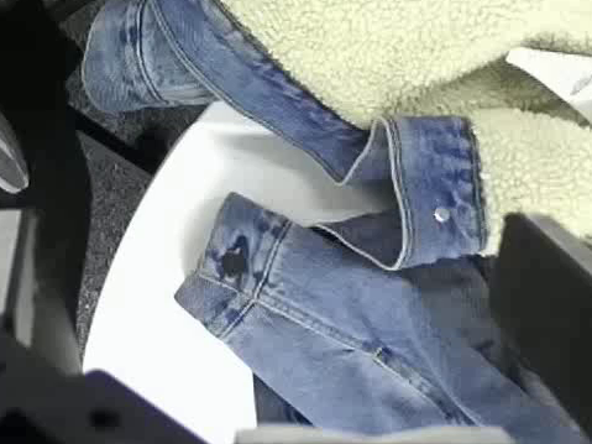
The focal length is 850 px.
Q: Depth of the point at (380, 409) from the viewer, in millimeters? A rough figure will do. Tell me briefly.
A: Approximately 668 mm.
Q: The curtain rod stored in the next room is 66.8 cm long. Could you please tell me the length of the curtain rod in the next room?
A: The curtain rod is 66.8 cm long.
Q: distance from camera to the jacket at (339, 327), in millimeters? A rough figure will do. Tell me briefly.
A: 626 mm or so.
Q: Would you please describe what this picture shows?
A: A blue denim garment with a fluffy pale lining lies on a smooth white surface, with dark gripper parts around the edges of the view.
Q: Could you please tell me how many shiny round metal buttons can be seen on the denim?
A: There is one shiny round metal button visible on the denim.
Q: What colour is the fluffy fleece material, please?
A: Cream or pale yellow.
